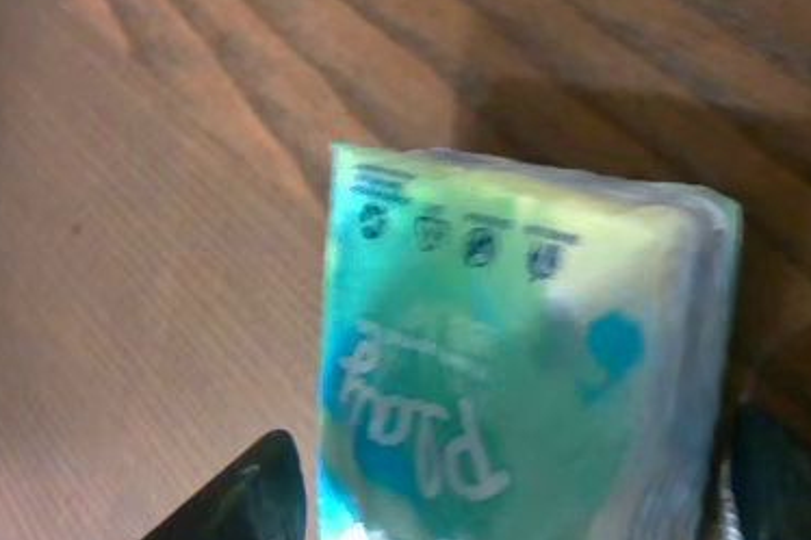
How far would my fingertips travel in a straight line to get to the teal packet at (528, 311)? The gap is 3.2 centimetres.
